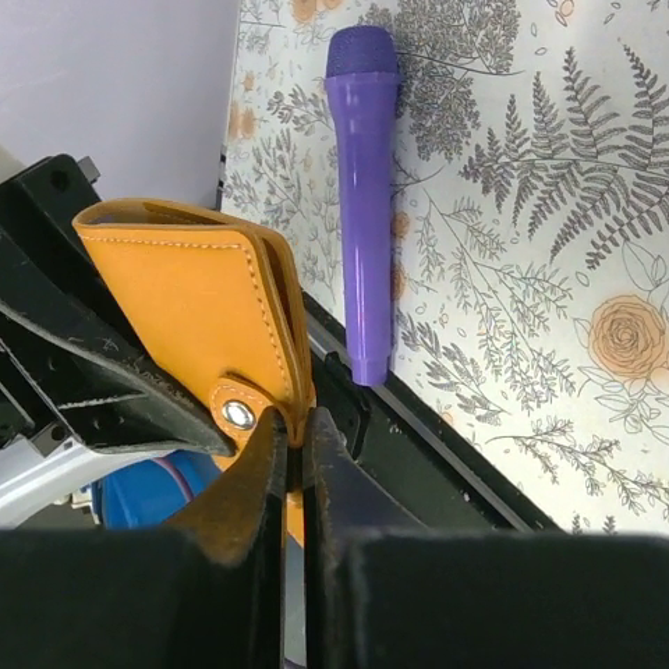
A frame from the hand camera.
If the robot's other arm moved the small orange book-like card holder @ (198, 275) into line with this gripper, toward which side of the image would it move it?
right

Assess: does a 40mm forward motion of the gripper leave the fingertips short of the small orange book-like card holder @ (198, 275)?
no

